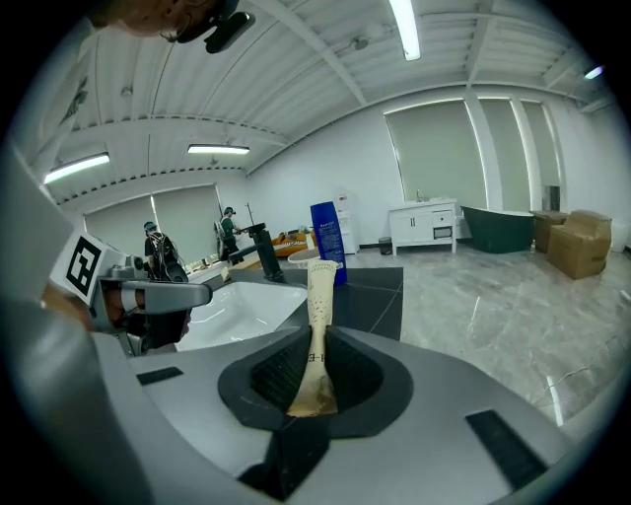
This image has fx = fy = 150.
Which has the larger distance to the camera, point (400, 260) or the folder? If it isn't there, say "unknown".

unknown

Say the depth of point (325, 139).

2.65 meters or so.

